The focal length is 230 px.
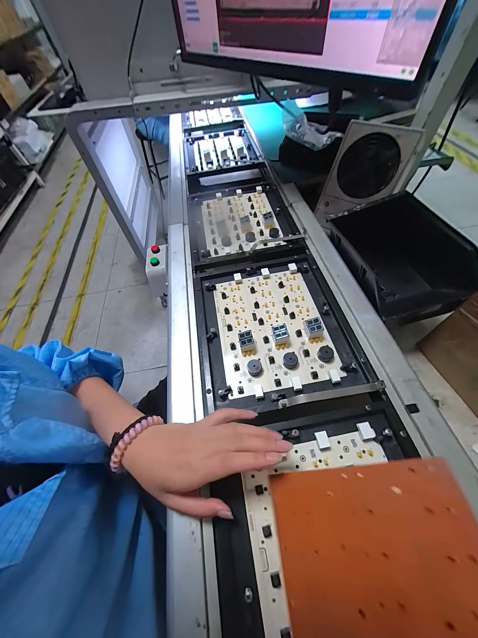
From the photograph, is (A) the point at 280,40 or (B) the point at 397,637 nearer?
(B) the point at 397,637

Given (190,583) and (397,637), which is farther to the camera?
(190,583)

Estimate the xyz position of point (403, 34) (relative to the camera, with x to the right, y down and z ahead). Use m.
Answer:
(0.199, -0.345, 0.276)

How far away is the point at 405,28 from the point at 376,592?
0.56 meters

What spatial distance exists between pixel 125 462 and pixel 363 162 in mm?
660

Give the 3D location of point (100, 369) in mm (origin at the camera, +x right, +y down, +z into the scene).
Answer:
(-228, 84, 376)

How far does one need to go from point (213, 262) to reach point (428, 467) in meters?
0.42

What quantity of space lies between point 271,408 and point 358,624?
0.566 feet

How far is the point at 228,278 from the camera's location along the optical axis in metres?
0.43

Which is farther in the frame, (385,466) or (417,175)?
(417,175)

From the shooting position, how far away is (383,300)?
44.7cm

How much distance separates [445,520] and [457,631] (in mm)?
56

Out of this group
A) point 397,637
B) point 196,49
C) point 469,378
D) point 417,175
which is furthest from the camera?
point 417,175

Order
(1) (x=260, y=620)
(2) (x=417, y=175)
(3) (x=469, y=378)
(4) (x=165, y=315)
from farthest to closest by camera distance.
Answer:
(4) (x=165, y=315) > (2) (x=417, y=175) > (3) (x=469, y=378) > (1) (x=260, y=620)

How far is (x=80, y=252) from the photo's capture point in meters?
1.62

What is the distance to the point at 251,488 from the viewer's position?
25.6cm

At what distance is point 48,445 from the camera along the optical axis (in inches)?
8.05

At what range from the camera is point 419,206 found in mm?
420

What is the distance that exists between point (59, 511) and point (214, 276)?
1.185 ft

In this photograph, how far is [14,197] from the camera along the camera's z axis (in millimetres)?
1985

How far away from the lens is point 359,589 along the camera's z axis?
0.17 metres

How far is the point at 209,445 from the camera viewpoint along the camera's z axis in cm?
22.7

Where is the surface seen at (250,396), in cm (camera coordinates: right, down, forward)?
(1.5, 10.6, 31.2)
